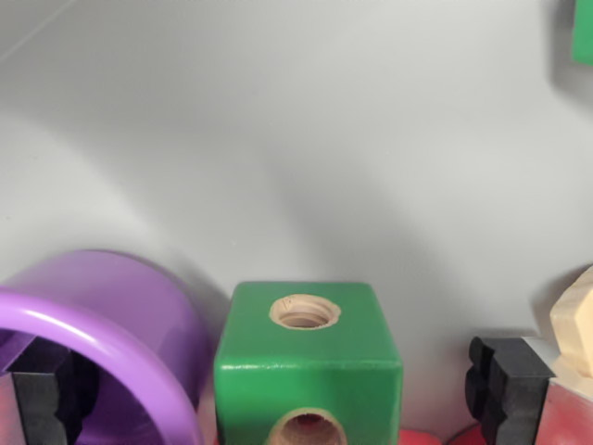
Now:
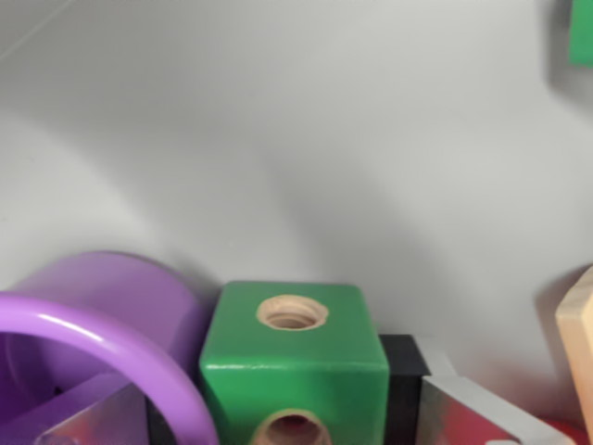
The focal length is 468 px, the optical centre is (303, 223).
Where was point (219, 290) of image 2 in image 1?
[218, 294]
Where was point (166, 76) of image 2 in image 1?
[164, 78]
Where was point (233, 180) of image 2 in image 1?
[231, 181]
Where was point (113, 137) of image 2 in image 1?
[112, 139]
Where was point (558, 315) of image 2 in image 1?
[552, 315]
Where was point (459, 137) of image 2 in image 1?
[455, 138]
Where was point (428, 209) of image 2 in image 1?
[425, 209]
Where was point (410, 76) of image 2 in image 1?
[407, 78]
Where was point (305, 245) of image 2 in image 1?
[303, 245]
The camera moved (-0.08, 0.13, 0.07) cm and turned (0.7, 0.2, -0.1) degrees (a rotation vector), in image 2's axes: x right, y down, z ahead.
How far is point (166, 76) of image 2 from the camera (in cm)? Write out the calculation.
Match in image 1: (164, 78)
Lens distortion: small
With the camera's turn undone = (164, 78) rotated by (-0.7, -0.2, 0.1) degrees = (163, 84)
Disparity in y = 84 - 76 = 8 px, too small to triangulate
Depth by eye ≈ 9.2 cm
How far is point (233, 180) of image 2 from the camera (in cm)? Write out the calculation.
Match in image 1: (231, 181)
Lens distortion: small
With the camera's turn undone = (231, 181) rotated by (-0.7, -0.2, 0.1) degrees = (229, 187)
Disparity in y = 187 - 180 = 7 px, too small to triangulate
Depth by eye ≈ 9.8 cm
